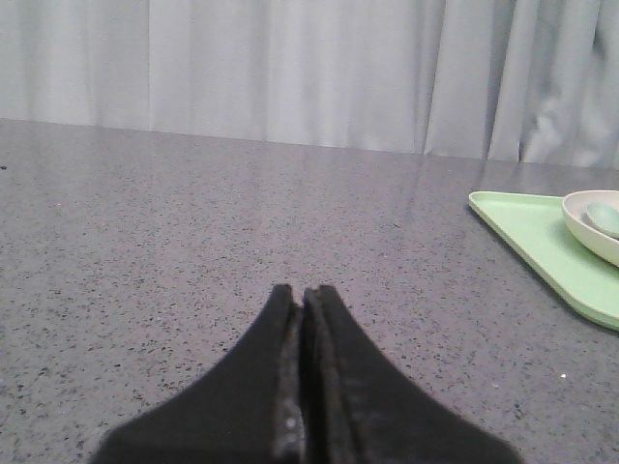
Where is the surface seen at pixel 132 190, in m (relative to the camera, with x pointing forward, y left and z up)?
(0.485, 0.181, 0.020)

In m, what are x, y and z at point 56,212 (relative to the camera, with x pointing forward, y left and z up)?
(0.417, 0.221, -0.001)

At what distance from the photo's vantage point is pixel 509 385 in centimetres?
25.4

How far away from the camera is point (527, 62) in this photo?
2.392 feet

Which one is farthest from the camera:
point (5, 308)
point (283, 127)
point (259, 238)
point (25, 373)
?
point (283, 127)

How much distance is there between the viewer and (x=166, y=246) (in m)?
0.373

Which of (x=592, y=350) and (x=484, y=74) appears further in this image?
(x=484, y=74)

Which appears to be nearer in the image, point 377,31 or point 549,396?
point 549,396

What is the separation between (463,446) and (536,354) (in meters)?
0.257

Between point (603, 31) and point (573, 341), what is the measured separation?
631mm

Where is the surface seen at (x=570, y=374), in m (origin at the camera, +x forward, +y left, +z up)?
(0.267, -0.145, -0.092)

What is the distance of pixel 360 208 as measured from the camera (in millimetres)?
497

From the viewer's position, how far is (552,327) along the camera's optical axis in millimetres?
312

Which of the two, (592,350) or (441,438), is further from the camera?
(592,350)

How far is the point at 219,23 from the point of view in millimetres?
700

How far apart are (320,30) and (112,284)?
0.525 meters

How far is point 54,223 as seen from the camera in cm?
39.5

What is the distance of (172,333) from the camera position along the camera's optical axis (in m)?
0.269

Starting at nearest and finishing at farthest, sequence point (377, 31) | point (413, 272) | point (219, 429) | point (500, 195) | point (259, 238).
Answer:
1. point (219, 429)
2. point (413, 272)
3. point (259, 238)
4. point (500, 195)
5. point (377, 31)

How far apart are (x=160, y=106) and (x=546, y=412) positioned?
2.185ft

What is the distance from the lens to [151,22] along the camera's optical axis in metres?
0.697

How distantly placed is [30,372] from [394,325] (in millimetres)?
199

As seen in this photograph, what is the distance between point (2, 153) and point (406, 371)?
0.544 meters
